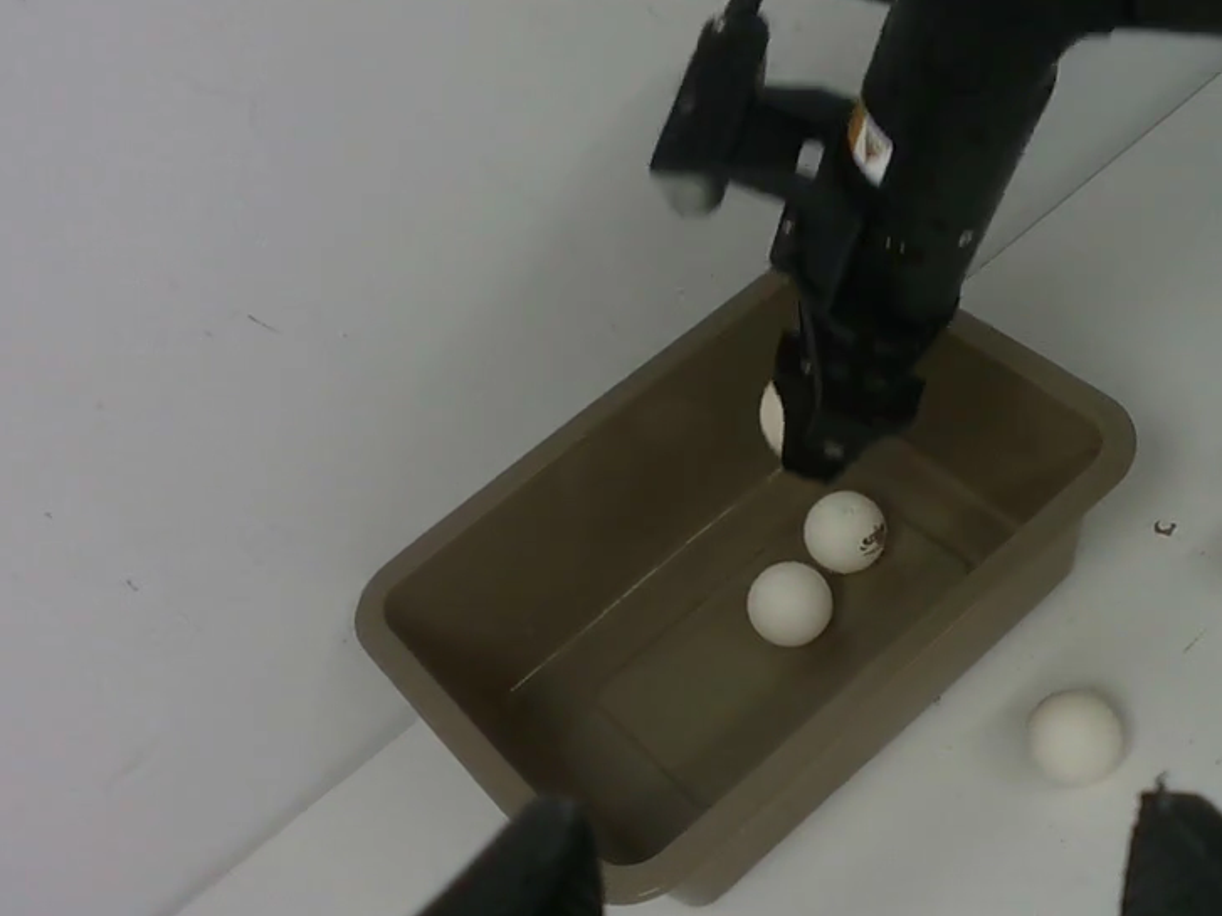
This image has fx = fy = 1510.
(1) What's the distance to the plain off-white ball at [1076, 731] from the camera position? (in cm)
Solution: 61.9 cm, roughly.
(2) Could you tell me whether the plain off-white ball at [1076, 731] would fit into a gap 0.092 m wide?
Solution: yes
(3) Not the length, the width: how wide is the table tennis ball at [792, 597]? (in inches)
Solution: 1.5 in, roughly.
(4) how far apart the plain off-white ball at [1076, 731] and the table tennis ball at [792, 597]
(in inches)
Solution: About 5.9 in.
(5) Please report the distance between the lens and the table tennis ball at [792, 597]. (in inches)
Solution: The table tennis ball at [792, 597] sits about 27.3 in away.
